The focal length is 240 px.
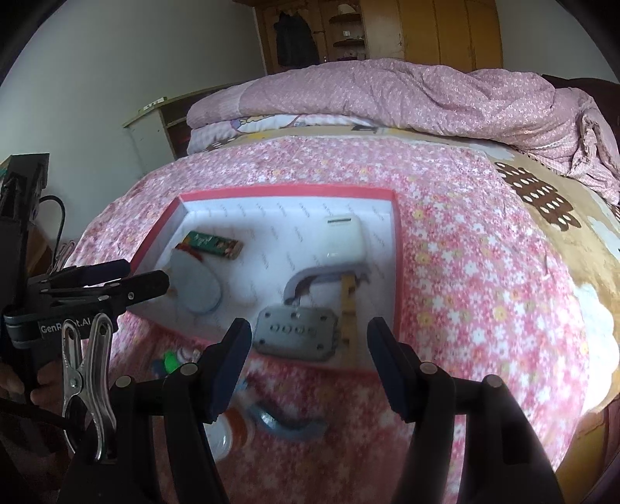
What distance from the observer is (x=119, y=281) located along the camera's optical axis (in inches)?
4.76

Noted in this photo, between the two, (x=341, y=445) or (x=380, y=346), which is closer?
(x=380, y=346)

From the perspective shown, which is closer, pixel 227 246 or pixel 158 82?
pixel 227 246

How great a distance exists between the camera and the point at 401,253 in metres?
0.178

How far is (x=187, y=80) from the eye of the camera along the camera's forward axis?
1455 millimetres

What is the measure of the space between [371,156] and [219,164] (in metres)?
0.308

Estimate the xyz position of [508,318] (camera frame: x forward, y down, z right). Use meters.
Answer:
(0.145, 0.049, 0.166)

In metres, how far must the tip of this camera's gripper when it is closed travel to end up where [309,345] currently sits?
0.049

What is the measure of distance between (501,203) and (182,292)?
0.410 m

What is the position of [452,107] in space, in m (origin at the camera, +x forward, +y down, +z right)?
(0.454, -0.408, 0.380)

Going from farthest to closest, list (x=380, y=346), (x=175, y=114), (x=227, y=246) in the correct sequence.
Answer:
(x=175, y=114), (x=227, y=246), (x=380, y=346)

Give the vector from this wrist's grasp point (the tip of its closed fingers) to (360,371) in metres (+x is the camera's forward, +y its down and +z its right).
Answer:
(0.026, 0.043, 0.034)

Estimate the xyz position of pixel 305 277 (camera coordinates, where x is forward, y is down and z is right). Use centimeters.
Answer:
(21.1, 1.5, -0.4)

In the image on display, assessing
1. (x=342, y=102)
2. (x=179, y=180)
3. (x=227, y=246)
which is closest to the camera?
(x=227, y=246)

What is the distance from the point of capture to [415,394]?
0.064 m

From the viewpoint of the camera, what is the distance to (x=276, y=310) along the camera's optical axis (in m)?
0.192

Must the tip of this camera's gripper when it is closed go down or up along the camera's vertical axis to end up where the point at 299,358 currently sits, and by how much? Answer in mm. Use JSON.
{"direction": "down", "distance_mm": 36}

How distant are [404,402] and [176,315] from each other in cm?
22.1

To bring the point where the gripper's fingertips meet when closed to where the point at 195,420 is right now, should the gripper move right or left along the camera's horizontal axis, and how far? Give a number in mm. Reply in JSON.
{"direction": "left", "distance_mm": 33}

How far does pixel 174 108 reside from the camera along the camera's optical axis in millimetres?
1114

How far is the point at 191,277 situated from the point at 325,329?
13.7cm

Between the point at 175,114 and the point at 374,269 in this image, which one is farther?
the point at 175,114

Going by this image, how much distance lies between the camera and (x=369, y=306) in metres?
0.187

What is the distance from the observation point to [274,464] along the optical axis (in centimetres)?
12.4

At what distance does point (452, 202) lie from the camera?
22.7cm

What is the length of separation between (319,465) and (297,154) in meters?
0.484

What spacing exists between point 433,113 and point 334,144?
12.75 inches
